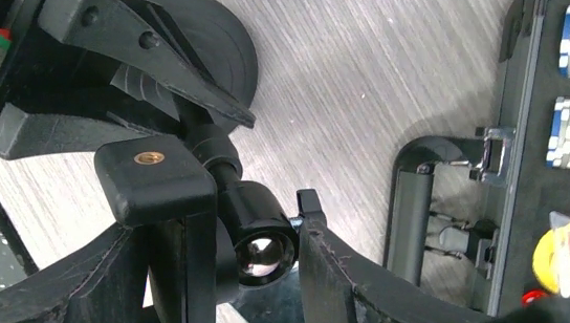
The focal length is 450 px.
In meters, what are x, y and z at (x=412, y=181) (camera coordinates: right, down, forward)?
(0.084, 0.014, 0.315)

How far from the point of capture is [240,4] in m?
0.330

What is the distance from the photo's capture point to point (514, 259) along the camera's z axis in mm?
288

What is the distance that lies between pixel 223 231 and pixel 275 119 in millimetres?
211

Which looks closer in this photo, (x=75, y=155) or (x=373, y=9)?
(x=373, y=9)

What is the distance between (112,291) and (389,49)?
288mm

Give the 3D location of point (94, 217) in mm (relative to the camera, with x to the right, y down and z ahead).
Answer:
(-158, 47, 359)

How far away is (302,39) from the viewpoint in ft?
1.084

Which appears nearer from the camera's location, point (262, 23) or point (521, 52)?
point (521, 52)

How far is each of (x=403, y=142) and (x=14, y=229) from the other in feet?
1.087

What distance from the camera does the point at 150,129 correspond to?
207 millimetres

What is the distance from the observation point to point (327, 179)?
0.342m

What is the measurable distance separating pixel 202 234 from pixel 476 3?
0.921 ft

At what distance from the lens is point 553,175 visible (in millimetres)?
281

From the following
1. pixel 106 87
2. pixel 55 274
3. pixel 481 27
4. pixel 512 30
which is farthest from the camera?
pixel 481 27

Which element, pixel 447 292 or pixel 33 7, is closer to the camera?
pixel 33 7

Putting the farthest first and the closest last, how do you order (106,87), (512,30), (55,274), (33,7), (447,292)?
(447,292)
(512,30)
(106,87)
(33,7)
(55,274)

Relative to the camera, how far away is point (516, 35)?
0.292 m

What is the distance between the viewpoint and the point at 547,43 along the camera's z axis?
0.893 feet

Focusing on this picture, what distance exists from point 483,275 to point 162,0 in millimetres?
283

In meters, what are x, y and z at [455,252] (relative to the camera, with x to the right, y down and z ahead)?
(0.113, 0.061, 0.318)

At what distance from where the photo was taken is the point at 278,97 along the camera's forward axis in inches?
13.25

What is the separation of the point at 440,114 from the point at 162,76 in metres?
0.212
